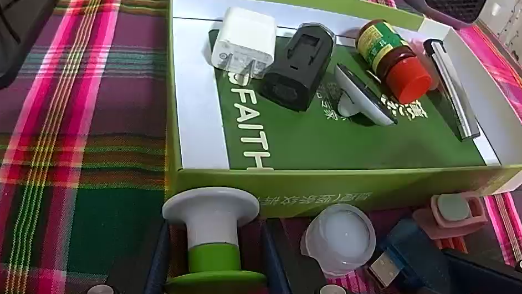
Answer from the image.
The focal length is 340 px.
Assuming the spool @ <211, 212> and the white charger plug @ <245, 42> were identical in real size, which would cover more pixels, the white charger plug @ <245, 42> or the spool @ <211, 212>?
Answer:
the spool
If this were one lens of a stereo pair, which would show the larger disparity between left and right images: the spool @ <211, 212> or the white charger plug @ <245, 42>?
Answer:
the spool
